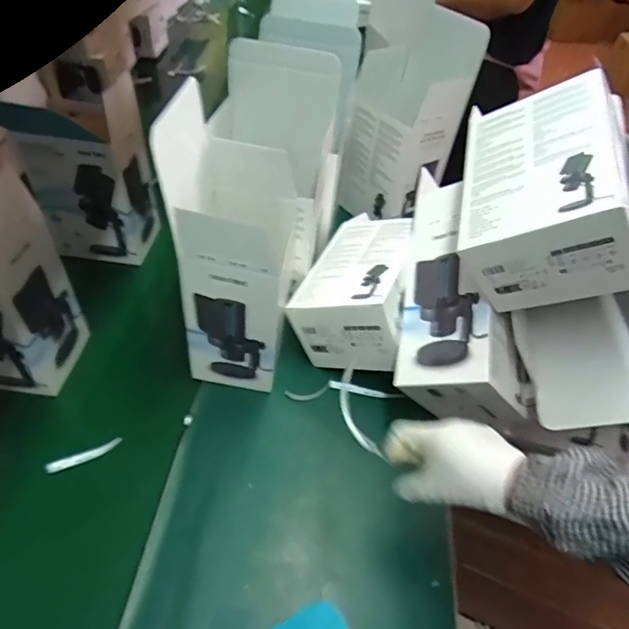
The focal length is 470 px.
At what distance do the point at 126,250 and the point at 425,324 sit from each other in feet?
1.80

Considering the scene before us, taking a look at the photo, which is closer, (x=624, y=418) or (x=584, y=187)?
(x=584, y=187)

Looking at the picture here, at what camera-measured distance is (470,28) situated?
30.08 inches

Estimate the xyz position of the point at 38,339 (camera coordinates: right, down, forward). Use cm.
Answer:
(-35.2, 3.2, 60.4)

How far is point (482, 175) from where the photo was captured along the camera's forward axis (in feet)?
1.77

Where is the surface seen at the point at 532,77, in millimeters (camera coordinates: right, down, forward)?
(591, -643, 1285)

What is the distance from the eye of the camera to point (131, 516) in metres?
0.97

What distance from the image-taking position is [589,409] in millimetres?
548

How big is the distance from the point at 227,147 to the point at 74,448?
2.284 feet

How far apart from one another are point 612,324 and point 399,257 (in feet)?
0.92

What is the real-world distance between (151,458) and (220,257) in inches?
26.38

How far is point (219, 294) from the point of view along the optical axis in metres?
0.55

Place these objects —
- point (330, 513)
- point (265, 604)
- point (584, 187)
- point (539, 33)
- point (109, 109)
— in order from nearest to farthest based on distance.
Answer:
point (584, 187), point (265, 604), point (330, 513), point (109, 109), point (539, 33)

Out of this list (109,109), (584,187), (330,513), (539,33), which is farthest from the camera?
(539,33)

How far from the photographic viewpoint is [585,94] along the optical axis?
0.51 m

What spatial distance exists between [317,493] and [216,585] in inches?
6.14

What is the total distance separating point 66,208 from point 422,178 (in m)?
0.58

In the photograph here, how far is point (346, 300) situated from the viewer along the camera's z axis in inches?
24.42

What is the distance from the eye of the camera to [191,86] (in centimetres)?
51.1

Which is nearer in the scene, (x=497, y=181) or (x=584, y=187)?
(x=584, y=187)

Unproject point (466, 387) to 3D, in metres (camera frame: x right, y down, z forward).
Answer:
(0.175, 0.084, 0.545)

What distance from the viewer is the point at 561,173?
474 millimetres

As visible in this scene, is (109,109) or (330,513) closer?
(330,513)
